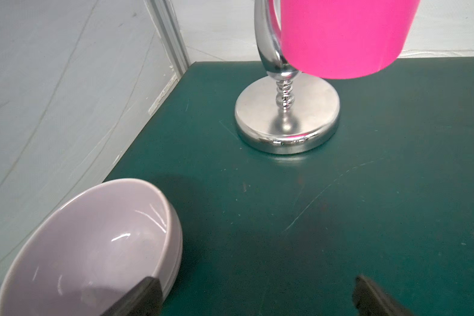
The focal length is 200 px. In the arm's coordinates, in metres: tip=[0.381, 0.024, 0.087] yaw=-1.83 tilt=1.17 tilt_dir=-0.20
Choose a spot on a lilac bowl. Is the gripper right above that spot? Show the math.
Lilac bowl: at (90, 250)
Where the gripper would land: (269, 315)
Offset right in the picture ≈ -0.156 m
Offset up in the picture ≈ 0.045 m
Picture right, in the arm's axes = (cos(yaw), sin(yaw)) = (cos(-1.83), sin(-1.83)) = (-0.256, -0.967)
Picture up, in the arm's axes = (-sin(yaw), cos(yaw)) = (0.967, -0.256)
Move = offset right × picture right + offset up × picture up = -0.156 × (-0.256, -0.967) + 0.045 × (0.967, -0.256) = (0.083, 0.139) m
Target = tip + move = (0.381, 0.024) + (0.083, 0.139) = (0.464, 0.163) m
Length of the move = √(0.083² + 0.139²) = 0.162 m
Lined up (within 0.02 m)? 0.162 ≥ 0.02, so no
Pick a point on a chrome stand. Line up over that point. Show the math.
Chrome stand: at (286, 115)
Where the gripper would land: (269, 315)
Offset right in the picture ≈ 0.032 m
Offset up in the picture ≈ 0.201 m
Picture right, in the arm's axes = (cos(yaw), sin(yaw)) = (cos(-1.83), sin(-1.83)) = (-0.256, -0.967)
Picture up, in the arm's axes = (-sin(yaw), cos(yaw)) = (0.967, -0.256)
Move = offset right × picture right + offset up × picture up = 0.032 × (-0.256, -0.967) + 0.201 × (0.967, -0.256) = (0.186, -0.082) m
Target = tip + move = (0.381, 0.024) + (0.186, -0.082) = (0.567, -0.058) m
Length of the move = √(0.186² + (-0.082)²) = 0.203 m
Already lined up (within 0.02 m)? 0.203 ≥ 0.02, so no
